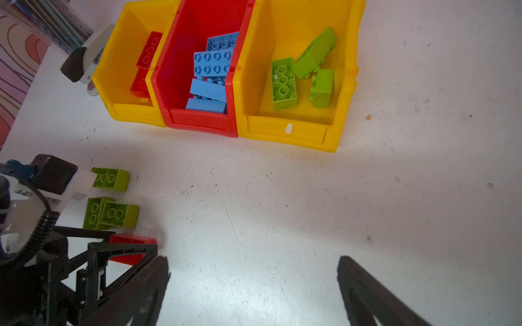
Give an estimate of the overall length of the green brick located at (312, 58).
About 7.3 centimeters
Would a 4 centimeters slot accommodate the green brick located at (312, 58) widthwise? Return a boolean.
True
Camera distance of the blue brick located at (209, 105)?
About 26.0 centimeters
